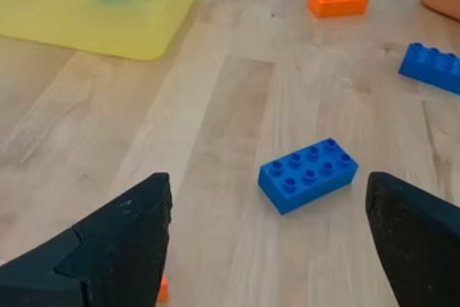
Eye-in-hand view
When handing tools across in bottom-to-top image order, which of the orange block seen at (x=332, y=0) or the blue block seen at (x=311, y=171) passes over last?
The orange block.
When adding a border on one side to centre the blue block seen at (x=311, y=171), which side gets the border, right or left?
Right.
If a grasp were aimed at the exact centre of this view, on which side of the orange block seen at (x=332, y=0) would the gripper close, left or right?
Left.
